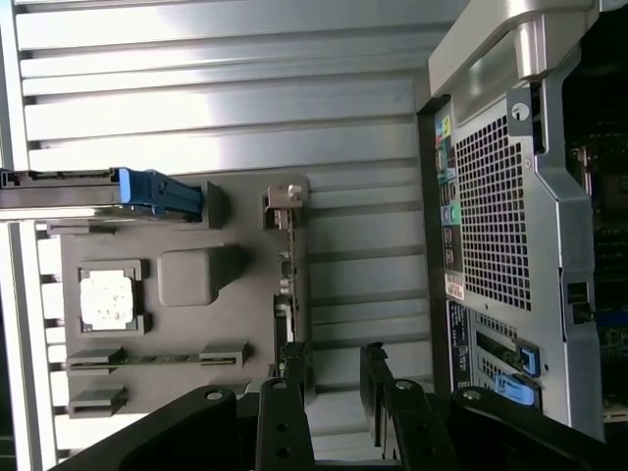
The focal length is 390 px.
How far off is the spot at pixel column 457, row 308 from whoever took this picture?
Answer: approx. 33.3 centimetres
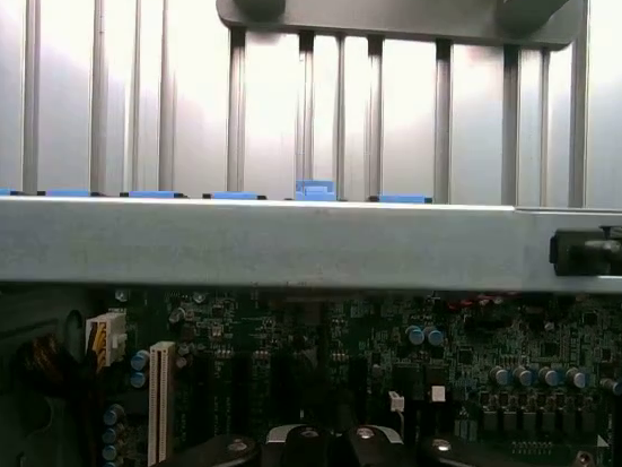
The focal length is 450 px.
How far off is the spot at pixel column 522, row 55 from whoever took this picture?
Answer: approx. 26.3 centimetres
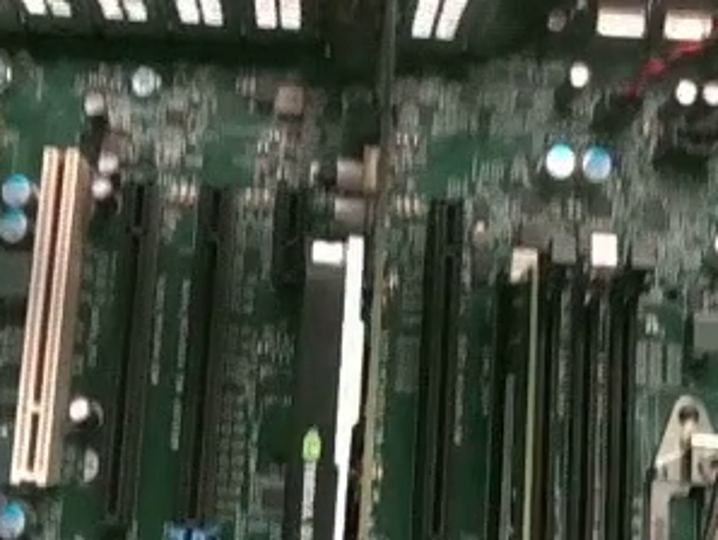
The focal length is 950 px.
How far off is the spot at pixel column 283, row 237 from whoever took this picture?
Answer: approx. 25.6 centimetres
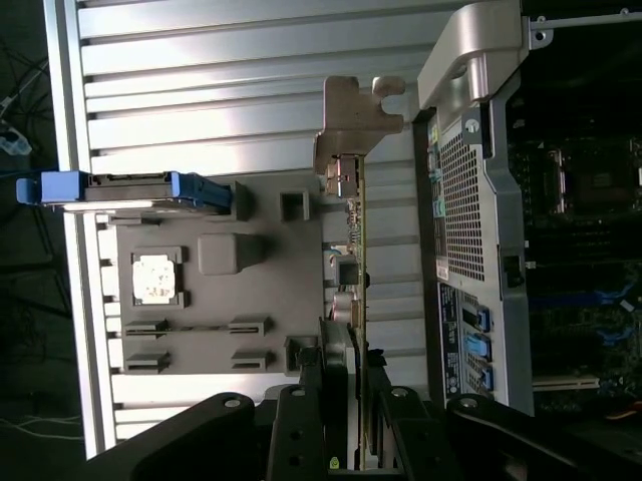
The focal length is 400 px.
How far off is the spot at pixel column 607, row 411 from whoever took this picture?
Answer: approx. 38.4 centimetres
